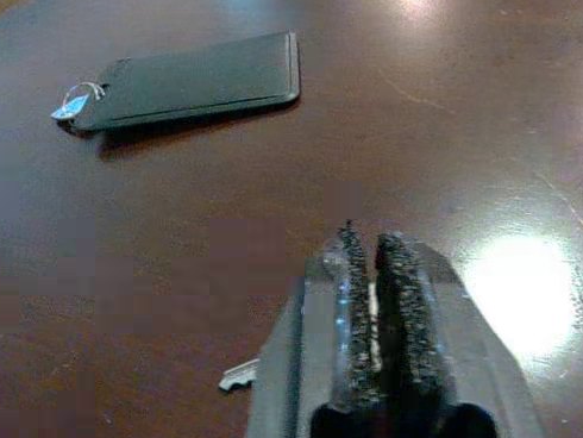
- closer to camera (the surface at <75, 386> vs the surface at <180, 177>): The surface at <75, 386>
- 3D distance between the surface at <449, 86> and the surface at <290, 156>: 7.4 centimeters
- range the surface at <456, 55> to the surface at <180, 177>: 13.4 centimeters
- the surface at <456, 55> range from camera: 21.0 centimeters
- camera depth of the surface at <290, 156>: 19.5 centimeters
- which farther the surface at <388, 167> vs the surface at <239, 101>: The surface at <239, 101>
- the surface at <449, 86> camera distance: 19.7 centimeters
